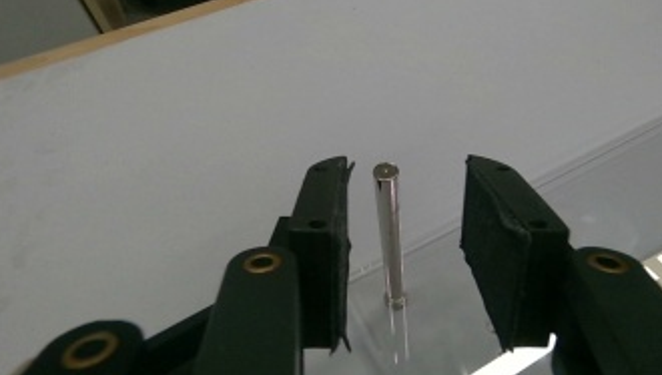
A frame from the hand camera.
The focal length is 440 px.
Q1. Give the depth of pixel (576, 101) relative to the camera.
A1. I'd estimate 8.1 inches.

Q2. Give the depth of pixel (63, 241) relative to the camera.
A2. I'd estimate 7.8 inches.

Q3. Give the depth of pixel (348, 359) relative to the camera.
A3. I'd estimate 5.7 inches.

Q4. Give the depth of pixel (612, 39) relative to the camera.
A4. I'd estimate 9.2 inches.

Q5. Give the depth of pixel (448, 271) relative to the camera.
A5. I'd estimate 6.3 inches.

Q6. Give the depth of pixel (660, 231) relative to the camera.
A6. I'd estimate 6.1 inches.

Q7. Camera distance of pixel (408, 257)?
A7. I'd estimate 6.5 inches.

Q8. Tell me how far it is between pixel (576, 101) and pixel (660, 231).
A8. Just about 3.1 inches.

